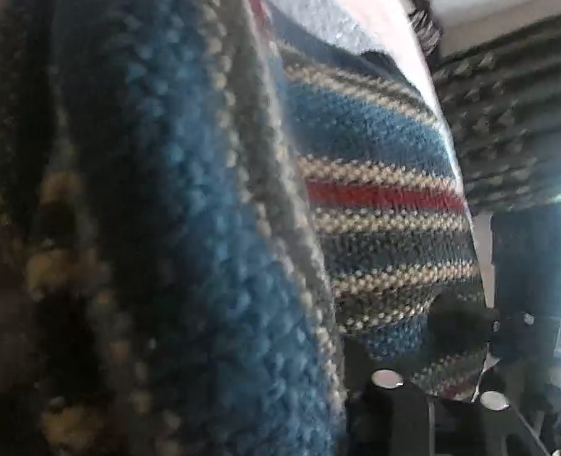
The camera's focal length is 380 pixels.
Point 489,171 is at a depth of 2213 mm.
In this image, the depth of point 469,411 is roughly 82 mm.
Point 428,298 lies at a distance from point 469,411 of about 83 mm.
